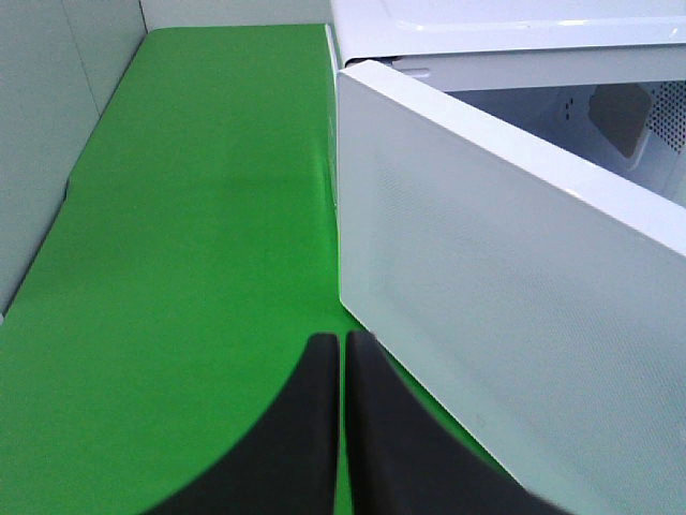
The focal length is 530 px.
**Estimate the camera's range to the surface at (184, 378). (in millimeters)**
489 mm

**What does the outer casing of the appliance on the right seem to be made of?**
It seems to be made of painted metal or plastic.

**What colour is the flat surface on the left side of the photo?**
It is a bright green.

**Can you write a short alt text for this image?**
A wrist-camera view of an appliance with its door swung open, with dark gripper fingers at the bottom edge.

**Find the depth of the microwave door at pixel (505, 321). (in millimeters)**
337 mm

